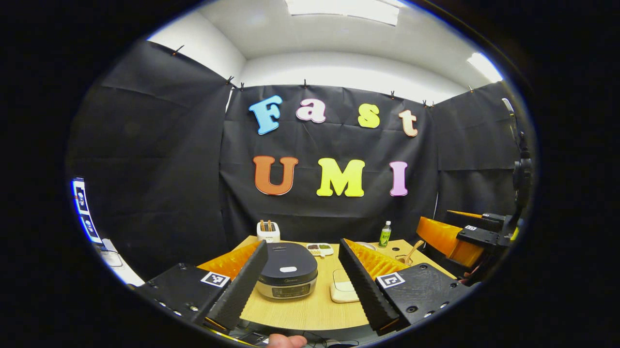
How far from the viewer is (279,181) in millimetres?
990

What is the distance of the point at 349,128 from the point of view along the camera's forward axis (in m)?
1.005

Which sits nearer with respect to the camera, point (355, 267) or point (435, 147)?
point (355, 267)

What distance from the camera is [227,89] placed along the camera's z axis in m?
0.903

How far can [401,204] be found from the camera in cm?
98.6

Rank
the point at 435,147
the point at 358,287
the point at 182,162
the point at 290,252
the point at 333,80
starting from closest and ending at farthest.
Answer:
1. the point at 358,287
2. the point at 290,252
3. the point at 182,162
4. the point at 435,147
5. the point at 333,80

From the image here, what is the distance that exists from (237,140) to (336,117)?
2.385 feet

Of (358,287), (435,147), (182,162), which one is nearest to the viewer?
(358,287)

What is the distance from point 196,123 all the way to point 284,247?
3.147 ft

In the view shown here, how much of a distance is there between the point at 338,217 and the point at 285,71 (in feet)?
4.995

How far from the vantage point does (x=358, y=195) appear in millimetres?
1023

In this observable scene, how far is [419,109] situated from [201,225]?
1908mm

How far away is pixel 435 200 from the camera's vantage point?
0.863 meters

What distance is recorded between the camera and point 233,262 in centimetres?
9.1

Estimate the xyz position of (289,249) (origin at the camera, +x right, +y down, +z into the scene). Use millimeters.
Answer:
(-72, 288, 487)

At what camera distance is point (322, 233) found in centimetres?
99.8

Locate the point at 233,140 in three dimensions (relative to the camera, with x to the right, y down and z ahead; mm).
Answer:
(-538, -290, 964)

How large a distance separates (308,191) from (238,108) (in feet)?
2.871

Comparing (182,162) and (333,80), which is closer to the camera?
(182,162)

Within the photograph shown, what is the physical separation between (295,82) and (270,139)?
2.190 feet

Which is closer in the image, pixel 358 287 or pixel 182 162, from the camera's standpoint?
pixel 358 287

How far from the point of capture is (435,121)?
861mm

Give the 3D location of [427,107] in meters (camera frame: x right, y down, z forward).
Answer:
(1.006, -0.680, 0.889)
